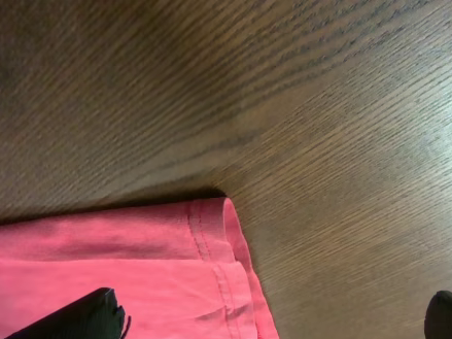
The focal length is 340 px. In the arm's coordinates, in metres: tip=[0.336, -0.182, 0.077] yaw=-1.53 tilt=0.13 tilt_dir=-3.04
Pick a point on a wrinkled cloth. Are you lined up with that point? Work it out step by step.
Wrinkled cloth: at (163, 251)
Spot straight below the gripper: (272, 163)
Error right in the image ≈ -0.064 m
Error up in the image ≈ -0.058 m
Image right, in the arm's axes = (cos(yaw), sin(yaw)) = (cos(-1.53), sin(-1.53)) = (0.041, -0.999)
Image up, in the arm's axes = (-sin(yaw), cos(yaw)) = (0.999, 0.041)
Move = error right * image right + error up * image up = -0.064 * (0.041, -0.999) + (-0.058) * (0.999, 0.041) = (-0.061, 0.062) m
Target = tip + move = (0.336, -0.182) + (-0.061, 0.062) = (0.275, -0.120) m
Distance to move = sqrt((-0.061)^2 + 0.062^2) = 0.087 m
Lined up (within 0.02 m)? 0.087 >= 0.02, so no
